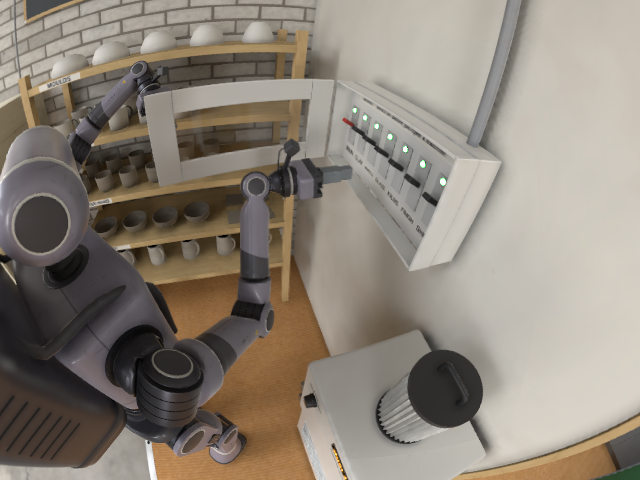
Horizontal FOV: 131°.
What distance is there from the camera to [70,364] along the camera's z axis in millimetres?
228

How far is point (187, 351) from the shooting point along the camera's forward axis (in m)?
0.356

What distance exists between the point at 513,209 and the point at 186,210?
4.514 ft

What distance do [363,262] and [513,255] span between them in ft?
2.109

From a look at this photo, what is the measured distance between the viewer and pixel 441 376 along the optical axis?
1.321ft

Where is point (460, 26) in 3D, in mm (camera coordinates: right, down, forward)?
(290, -441, 408)

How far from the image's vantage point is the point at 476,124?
415mm

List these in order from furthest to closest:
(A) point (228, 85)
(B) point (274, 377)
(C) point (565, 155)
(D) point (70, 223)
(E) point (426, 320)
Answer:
(B) point (274, 377), (E) point (426, 320), (A) point (228, 85), (C) point (565, 155), (D) point (70, 223)

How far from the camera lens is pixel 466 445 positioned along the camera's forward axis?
1.505 ft

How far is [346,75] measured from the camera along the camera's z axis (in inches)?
36.28

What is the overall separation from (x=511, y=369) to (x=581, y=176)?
385mm

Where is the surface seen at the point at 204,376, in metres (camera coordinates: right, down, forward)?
(-0.158, 0.187, 0.330)

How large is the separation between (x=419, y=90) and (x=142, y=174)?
121.2cm

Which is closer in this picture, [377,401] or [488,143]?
[488,143]

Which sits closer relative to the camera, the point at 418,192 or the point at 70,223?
the point at 70,223

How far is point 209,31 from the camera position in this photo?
804mm

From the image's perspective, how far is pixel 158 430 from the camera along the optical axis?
1.588 ft

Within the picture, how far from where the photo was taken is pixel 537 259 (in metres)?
0.375

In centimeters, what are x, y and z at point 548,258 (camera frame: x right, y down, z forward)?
(37.6, 3.0, 35.3)

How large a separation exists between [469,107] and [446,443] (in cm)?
72.1

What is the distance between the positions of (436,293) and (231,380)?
129.1 centimetres

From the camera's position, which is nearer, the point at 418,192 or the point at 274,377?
the point at 418,192

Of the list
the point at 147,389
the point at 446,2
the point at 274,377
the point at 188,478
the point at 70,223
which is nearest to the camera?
the point at 70,223
